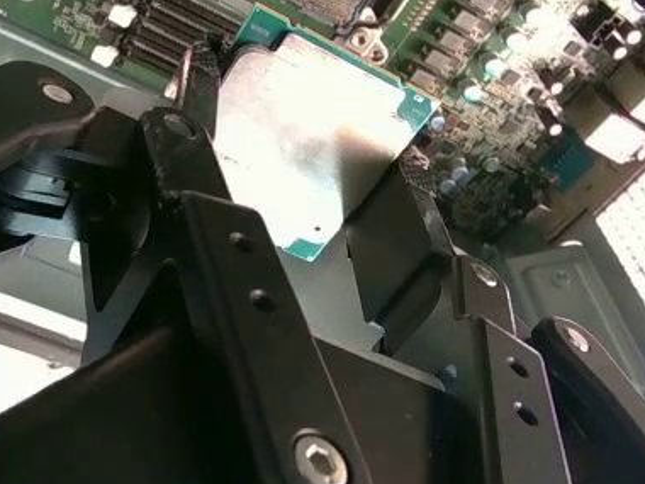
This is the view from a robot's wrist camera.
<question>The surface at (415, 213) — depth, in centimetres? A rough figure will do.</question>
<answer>14 centimetres</answer>
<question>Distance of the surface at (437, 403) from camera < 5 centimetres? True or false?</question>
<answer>false</answer>
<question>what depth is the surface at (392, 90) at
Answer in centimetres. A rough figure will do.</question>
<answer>15 centimetres</answer>
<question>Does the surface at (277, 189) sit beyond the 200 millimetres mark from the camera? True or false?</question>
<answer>false</answer>
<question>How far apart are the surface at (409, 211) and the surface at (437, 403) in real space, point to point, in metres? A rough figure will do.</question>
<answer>0.05 metres</answer>
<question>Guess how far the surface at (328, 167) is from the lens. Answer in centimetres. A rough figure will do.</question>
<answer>15 centimetres</answer>
